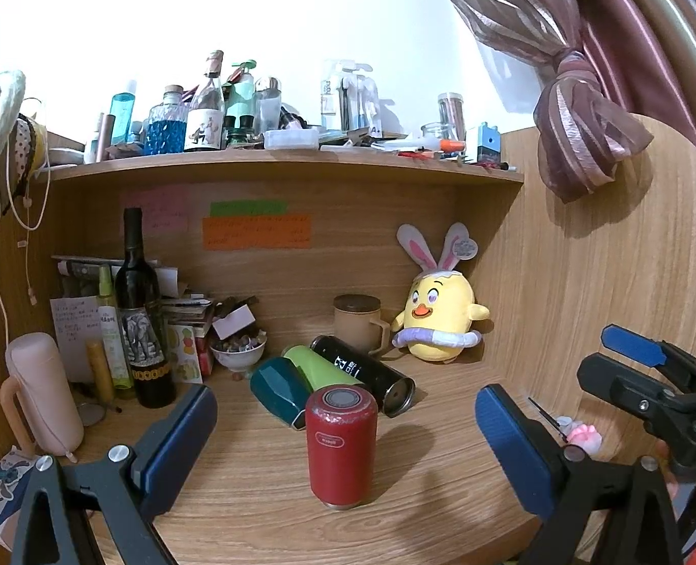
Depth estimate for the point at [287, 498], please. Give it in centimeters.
26.3 centimeters.
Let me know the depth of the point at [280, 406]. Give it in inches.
14.9 inches.
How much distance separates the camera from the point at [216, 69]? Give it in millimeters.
345 millimeters.
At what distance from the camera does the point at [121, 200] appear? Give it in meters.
0.476 meters.
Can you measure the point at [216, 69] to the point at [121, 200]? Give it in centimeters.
31.7 centimeters.
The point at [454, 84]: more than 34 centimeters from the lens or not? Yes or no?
Yes.
